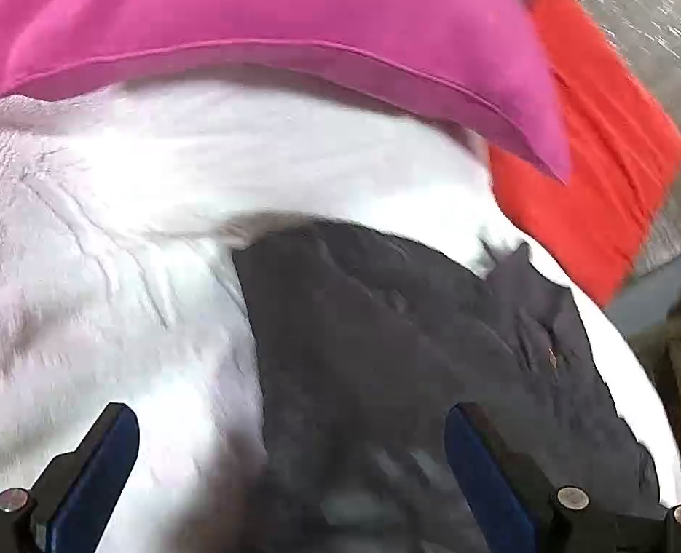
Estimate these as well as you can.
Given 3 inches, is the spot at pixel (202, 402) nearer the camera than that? No
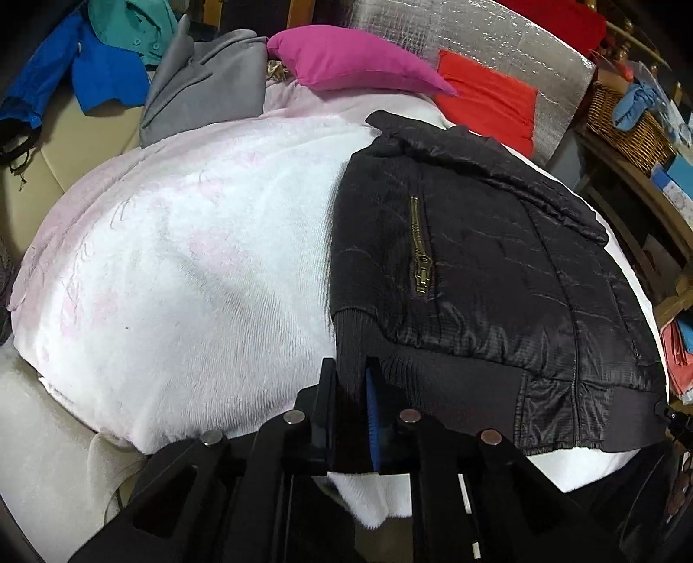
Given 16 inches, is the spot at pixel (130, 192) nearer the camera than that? Yes
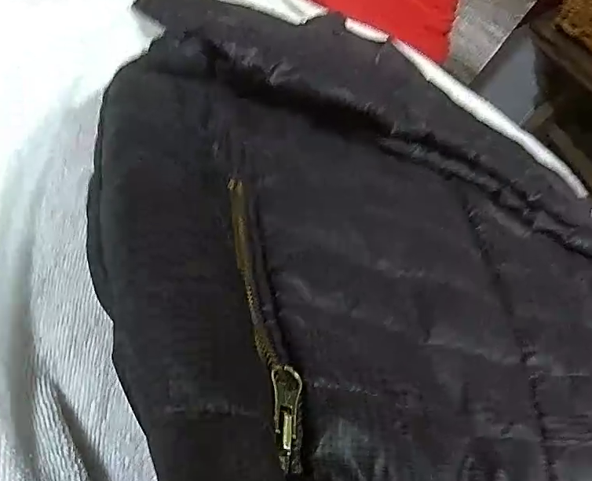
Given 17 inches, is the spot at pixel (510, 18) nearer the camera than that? No
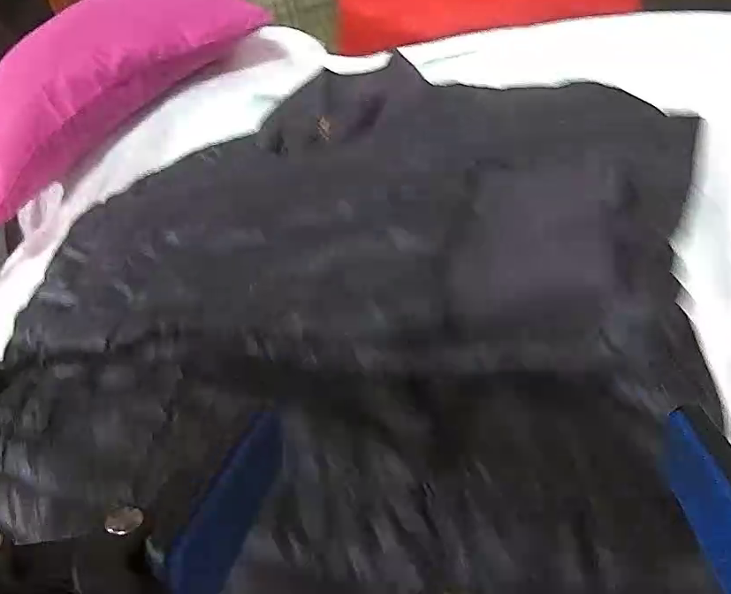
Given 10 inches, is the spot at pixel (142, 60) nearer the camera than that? No
